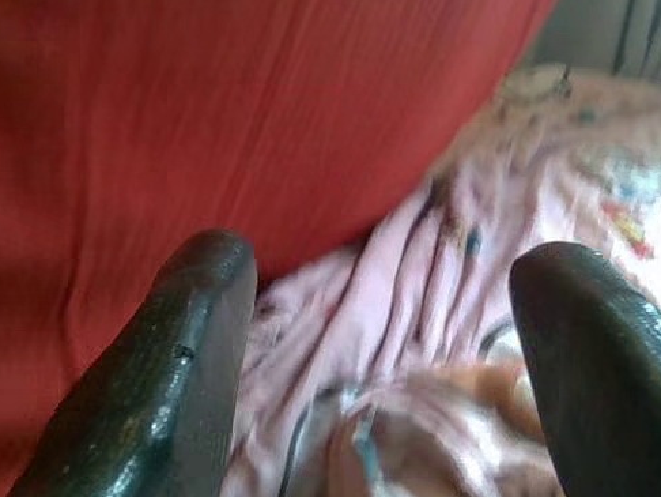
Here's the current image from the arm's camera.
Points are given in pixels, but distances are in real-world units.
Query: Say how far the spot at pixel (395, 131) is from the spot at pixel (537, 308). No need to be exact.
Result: They're about 39 cm apart.
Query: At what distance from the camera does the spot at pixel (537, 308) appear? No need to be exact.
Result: The spot at pixel (537, 308) sits about 9 cm away.
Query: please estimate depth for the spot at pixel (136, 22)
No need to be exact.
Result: Estimated at 17 cm.
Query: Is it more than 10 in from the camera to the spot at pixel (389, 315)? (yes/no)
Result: Yes
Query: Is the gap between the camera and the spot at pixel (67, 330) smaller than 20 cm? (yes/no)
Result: No
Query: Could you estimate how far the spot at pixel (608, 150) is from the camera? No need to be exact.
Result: Close to 94 cm.
